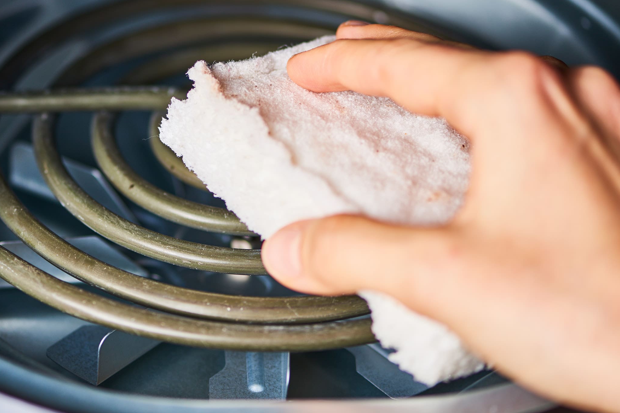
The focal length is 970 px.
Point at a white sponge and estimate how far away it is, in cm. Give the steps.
Pixel: (326, 172)
Edge pixels: (198, 63), (484, 365)
Size in pixels = √((484 - 198)² + (365 - 63)²) = 416 px
Actual size ≈ 11.0 cm
Depth = focal length · actual size / size in pixels = 970 · 11.0 / 416 = 25.6 cm
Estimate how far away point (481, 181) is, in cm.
22.0
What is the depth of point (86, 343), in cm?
28.5
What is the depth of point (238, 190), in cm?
25.7
